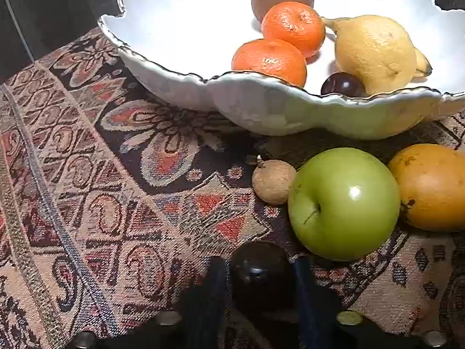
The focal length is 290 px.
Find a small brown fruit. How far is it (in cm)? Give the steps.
Position in the image: (274, 183)
Edges: (266, 203), (278, 159)
Span in the image = √((278 - 266)² + (203 - 159)²) = 46 px
Real span ≈ 2.1 cm
Depth = focal length · real span / span in the image = 290 · 2.1 / 46 = 13.2 cm
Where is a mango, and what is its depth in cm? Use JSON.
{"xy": [440, 188], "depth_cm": 11.3}
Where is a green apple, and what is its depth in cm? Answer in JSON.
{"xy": [344, 204], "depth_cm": 10.2}
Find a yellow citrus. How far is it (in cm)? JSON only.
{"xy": [374, 52], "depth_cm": 14.2}
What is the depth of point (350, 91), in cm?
15.2
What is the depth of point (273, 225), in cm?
13.9
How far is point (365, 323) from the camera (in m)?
0.075
